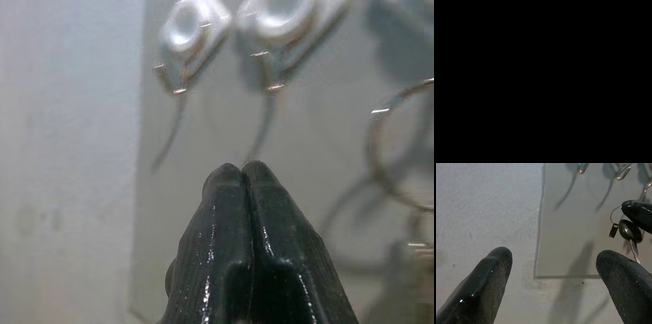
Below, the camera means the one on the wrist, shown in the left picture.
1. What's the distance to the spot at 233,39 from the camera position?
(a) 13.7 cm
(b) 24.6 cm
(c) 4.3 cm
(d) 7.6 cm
a
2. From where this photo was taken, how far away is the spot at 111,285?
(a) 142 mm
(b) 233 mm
b
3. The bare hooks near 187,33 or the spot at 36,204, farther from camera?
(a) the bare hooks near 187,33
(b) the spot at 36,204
b
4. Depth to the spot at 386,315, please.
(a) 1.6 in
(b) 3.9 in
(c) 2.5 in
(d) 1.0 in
b
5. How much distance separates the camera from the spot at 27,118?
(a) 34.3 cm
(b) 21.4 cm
a
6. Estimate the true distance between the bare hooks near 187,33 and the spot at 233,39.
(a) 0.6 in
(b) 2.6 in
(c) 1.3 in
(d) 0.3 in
c
